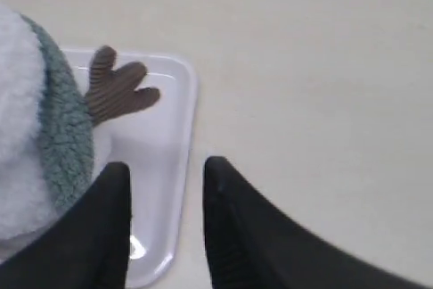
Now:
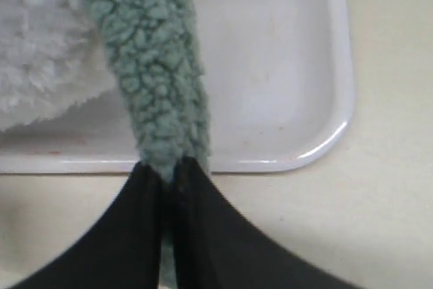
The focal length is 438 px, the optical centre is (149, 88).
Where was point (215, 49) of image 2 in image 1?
hidden
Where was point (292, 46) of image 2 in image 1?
[154, 212]
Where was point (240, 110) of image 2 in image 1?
hidden
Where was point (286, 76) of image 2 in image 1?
[147, 229]
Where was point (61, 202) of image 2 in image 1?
out of view
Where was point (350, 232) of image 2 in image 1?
out of view
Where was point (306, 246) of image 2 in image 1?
out of view
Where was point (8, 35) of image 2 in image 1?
out of view
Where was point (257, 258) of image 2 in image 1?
on the gripper
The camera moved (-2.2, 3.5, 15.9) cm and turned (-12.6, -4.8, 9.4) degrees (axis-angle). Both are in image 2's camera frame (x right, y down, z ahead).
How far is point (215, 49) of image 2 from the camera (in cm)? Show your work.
In image 1: hidden, so can't triangulate
Depth by eye ≈ 20.9 cm
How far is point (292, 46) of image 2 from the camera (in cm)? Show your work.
In image 1: (154, 212)
Lens distortion: small
Without the rotation = (154, 212) rotated by (12.6, 4.8, -9.4) degrees = (202, 108)
Disparity in x = 202 - 292 = -90 px
Pixels from centre = 202 - 149 = 53 px
Depth = (focal length · move right - pixels from centre · move ahead) / disparity = (438 · (-2.2) - 53 · 15.9) / (-90) = (-963.6 - 842.7) / (-90) = -1806.3 / (-90) = 20.1 cm
